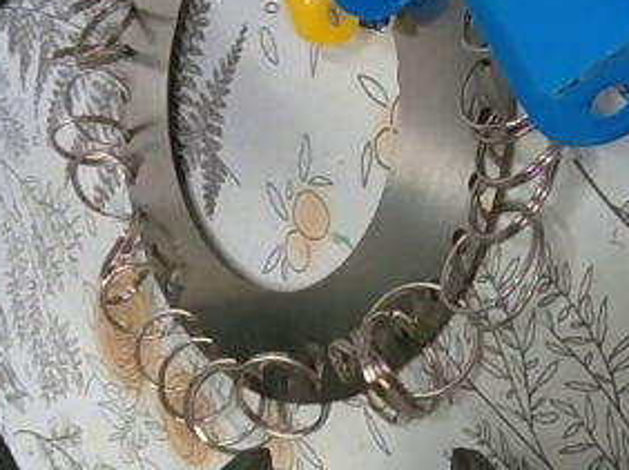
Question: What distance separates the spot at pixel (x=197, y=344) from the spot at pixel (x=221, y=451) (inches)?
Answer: approximately 1.2in

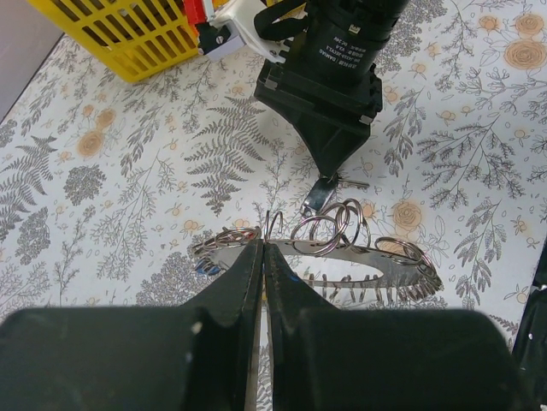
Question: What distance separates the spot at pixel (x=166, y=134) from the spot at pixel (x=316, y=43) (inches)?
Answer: approximately 9.9in

